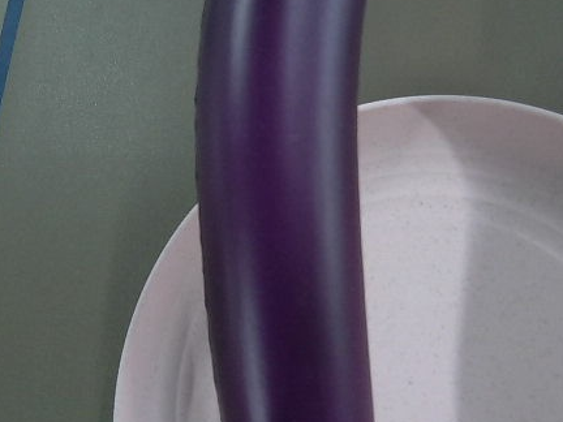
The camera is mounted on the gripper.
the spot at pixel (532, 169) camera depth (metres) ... 0.222
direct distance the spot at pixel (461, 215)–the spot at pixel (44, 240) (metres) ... 0.192
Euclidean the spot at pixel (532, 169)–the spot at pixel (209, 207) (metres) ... 0.143
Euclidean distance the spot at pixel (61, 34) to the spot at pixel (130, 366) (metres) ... 0.183
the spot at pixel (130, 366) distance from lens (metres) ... 0.230
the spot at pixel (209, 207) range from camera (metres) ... 0.128
